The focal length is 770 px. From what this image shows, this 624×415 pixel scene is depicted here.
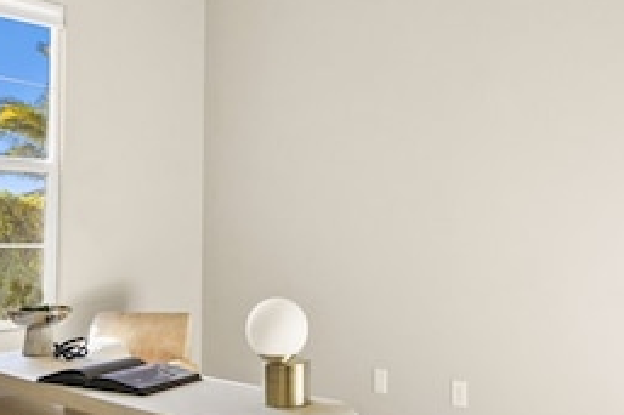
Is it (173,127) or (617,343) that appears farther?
(173,127)

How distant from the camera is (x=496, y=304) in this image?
133 inches

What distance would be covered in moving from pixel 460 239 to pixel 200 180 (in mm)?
1811

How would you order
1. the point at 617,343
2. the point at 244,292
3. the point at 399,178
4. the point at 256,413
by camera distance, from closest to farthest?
the point at 256,413 < the point at 617,343 < the point at 399,178 < the point at 244,292

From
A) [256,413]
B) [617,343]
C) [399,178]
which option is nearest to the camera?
[256,413]

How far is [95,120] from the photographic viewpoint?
4.10 m

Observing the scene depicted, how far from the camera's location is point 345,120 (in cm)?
397

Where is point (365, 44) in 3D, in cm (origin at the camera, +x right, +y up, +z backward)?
(27, 82, -390)

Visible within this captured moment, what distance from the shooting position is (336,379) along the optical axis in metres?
3.93

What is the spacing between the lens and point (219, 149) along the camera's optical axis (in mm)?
4594

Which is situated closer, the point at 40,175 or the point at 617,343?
the point at 617,343

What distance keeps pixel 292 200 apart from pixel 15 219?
4.67 ft

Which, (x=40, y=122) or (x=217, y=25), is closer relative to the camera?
(x=40, y=122)

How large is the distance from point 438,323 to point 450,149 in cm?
82

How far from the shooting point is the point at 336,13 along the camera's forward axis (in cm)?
404

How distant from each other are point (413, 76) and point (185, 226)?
169 cm

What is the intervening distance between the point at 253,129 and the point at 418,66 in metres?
1.14

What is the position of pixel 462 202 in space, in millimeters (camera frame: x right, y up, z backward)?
(689, 19, -3495)

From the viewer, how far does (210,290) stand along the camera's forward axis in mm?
4591

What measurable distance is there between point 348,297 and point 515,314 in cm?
92

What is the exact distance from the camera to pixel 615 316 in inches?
119

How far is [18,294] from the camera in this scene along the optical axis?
12.5 ft

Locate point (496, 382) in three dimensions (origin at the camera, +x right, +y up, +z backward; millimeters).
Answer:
(815, -774, -3350)
